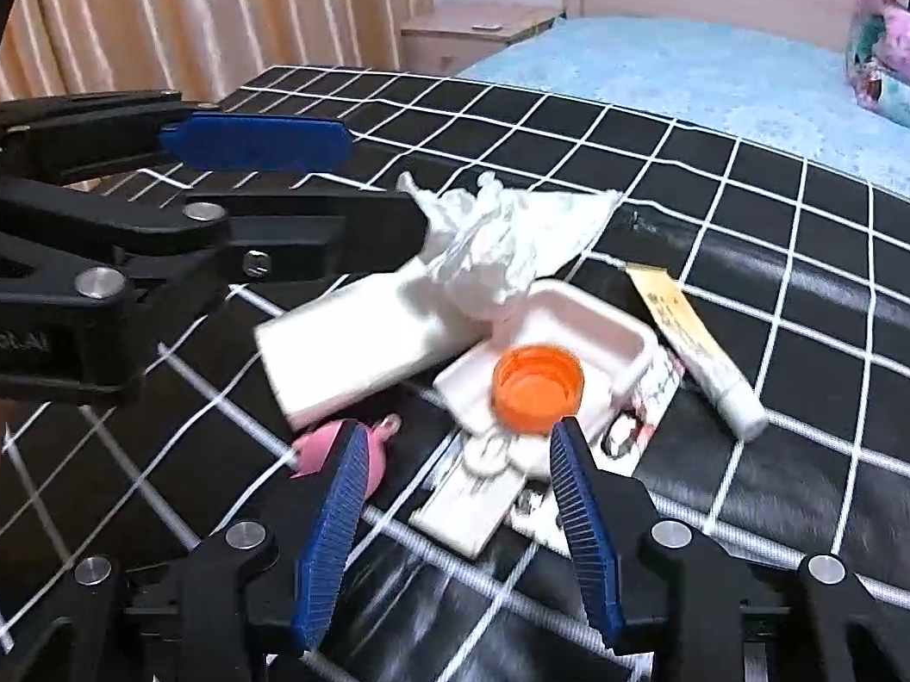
**Question:** Going to the pink toy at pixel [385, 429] after the orange bottle cap at pixel [539, 382], would the gripper head left or right?
1) left 2) right
**Answer:** 1) left

**Question:** Is the list [the pink toy, the orange bottle cap at pixel [539, 382]] already sorted by image x from smallest to largest, with x growing rightward?
1) no 2) yes
**Answer:** 2) yes

